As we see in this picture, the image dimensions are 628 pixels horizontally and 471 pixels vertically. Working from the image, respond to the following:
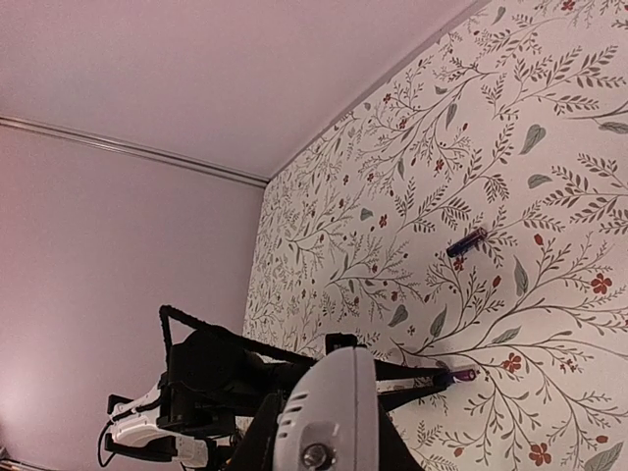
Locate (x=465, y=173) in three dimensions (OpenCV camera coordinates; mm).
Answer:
(147, -60, 304)

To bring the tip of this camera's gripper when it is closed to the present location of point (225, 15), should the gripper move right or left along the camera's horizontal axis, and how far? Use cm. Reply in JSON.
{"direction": "left", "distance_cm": 13.8}

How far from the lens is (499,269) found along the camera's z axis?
247mm

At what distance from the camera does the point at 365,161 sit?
49.1 centimetres

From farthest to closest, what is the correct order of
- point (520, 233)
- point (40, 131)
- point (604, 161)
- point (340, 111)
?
point (40, 131), point (340, 111), point (520, 233), point (604, 161)

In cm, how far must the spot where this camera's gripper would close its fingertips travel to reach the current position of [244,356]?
17.0

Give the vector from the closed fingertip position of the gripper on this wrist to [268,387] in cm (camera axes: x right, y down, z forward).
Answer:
(-4.3, 8.3, 18.2)

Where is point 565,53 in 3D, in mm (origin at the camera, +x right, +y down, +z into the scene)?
(215, -156, 203)

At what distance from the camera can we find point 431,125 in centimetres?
36.4

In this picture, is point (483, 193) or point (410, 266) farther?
point (410, 266)

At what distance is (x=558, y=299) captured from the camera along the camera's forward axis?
0.19 meters

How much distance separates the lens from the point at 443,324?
0.29m

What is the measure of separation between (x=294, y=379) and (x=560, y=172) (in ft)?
0.93

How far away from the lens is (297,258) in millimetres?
649

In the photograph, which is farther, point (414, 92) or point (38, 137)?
point (38, 137)

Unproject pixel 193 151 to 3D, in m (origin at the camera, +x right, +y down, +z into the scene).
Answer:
(-0.353, -0.239, 0.910)

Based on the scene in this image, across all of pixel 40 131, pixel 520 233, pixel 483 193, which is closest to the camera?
pixel 520 233

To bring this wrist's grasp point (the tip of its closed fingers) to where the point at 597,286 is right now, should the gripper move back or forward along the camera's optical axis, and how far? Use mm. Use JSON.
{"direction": "forward", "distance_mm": 74}

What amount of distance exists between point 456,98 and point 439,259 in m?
0.18

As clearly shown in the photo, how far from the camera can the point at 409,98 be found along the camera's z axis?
414mm

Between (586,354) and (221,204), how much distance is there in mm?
976

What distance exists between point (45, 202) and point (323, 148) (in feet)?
2.67

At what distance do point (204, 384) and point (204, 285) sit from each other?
75.0 centimetres

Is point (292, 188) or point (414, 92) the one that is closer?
point (414, 92)

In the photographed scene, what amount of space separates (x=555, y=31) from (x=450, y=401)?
1.145 ft

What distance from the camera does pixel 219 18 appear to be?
42.7cm

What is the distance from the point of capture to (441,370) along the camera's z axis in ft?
0.87
